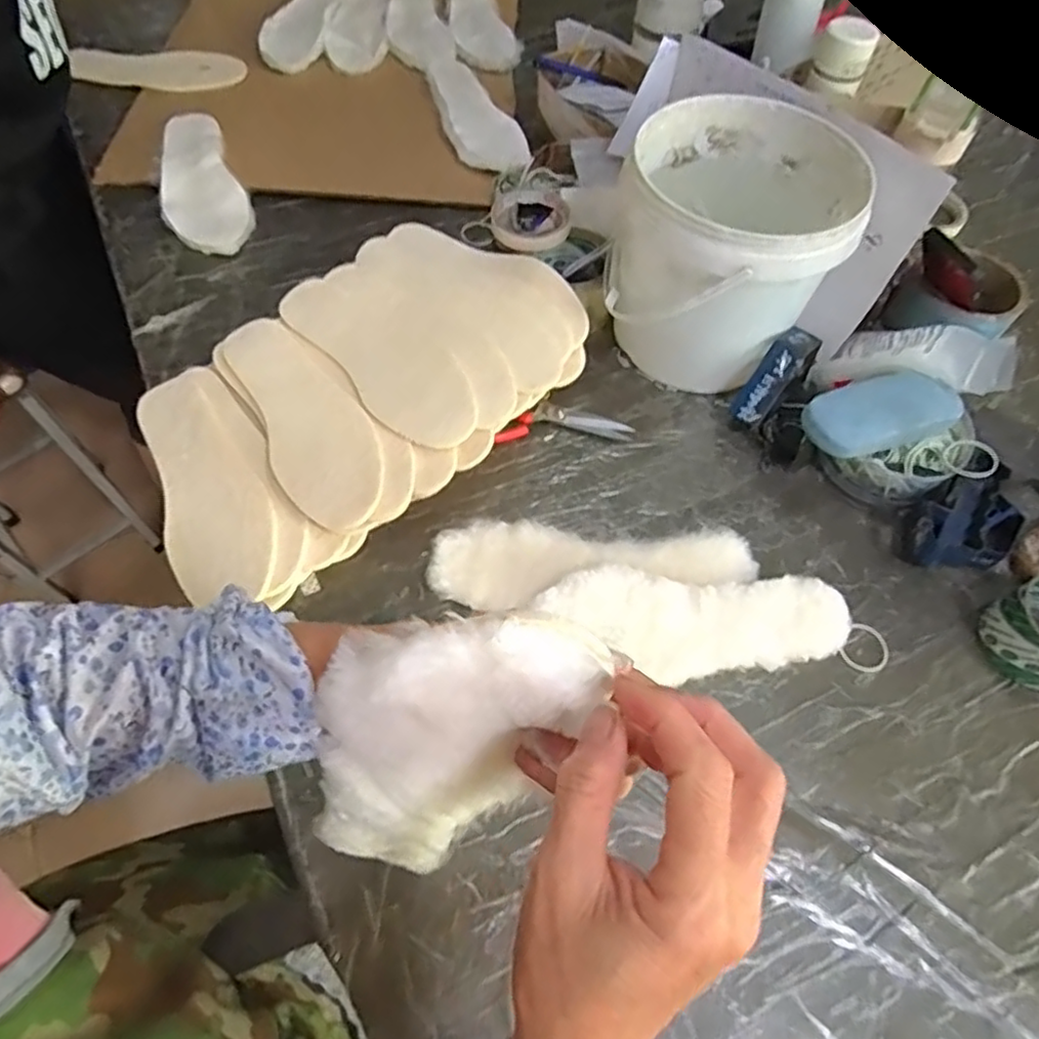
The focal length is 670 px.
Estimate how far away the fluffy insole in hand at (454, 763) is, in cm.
31.2
